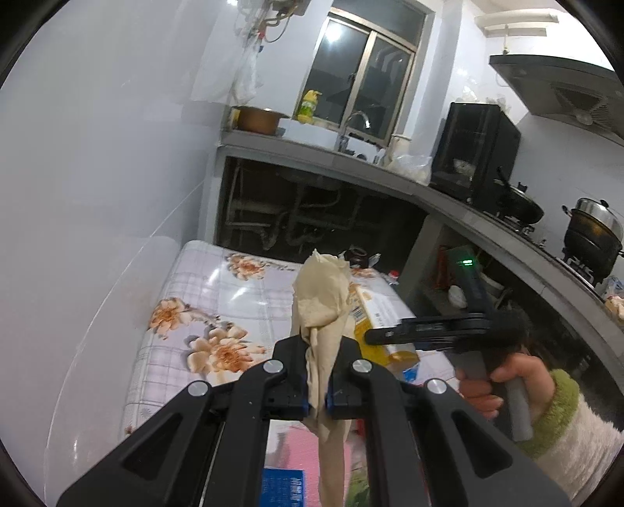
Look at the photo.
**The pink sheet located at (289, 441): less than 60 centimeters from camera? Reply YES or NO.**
YES

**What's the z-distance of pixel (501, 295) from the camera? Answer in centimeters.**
Pixel (501, 295) sits about 80.3 centimeters away.

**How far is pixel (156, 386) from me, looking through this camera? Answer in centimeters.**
Close to 22.5 centimeters.

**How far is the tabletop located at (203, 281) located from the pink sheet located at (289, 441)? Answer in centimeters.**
Close to 34.0 centimeters.

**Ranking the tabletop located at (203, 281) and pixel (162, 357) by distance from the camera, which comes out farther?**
The tabletop located at (203, 281) sits farther back.

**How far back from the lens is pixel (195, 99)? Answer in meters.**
Maybe 0.350 meters.

